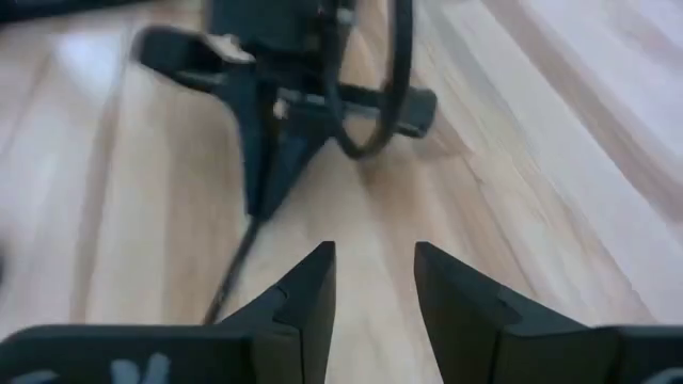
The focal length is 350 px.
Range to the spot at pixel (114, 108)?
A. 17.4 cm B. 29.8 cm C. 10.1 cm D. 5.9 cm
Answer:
B.
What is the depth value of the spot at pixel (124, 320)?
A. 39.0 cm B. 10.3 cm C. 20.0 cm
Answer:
C.
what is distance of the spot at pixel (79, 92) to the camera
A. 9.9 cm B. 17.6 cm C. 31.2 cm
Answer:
C.
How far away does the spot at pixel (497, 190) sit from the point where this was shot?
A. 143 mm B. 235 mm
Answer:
B.
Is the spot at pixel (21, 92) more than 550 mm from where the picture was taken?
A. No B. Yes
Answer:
A.
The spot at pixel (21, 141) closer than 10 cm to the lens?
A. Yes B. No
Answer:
B.
